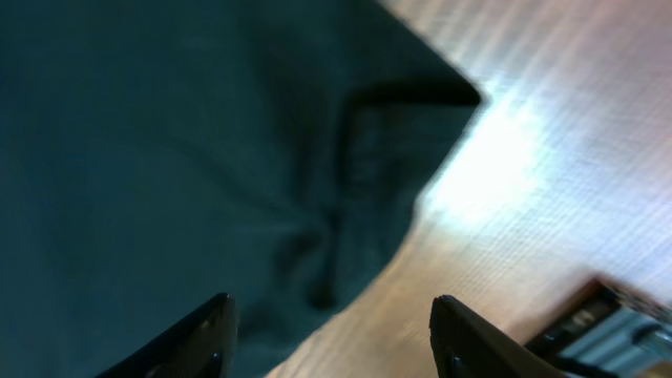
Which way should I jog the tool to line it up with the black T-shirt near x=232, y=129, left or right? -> left
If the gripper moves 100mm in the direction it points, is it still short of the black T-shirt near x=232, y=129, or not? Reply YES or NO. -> NO.
